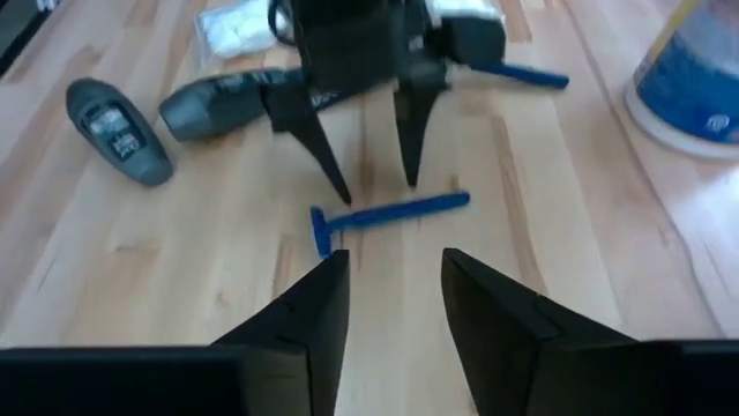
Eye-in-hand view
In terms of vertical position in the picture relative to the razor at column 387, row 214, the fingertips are further down.
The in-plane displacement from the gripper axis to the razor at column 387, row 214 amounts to 0.3 centimetres right and 4.6 centimetres down.
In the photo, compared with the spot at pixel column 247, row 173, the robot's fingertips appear lower.
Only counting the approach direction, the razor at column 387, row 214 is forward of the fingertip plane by 15.6 centimetres.
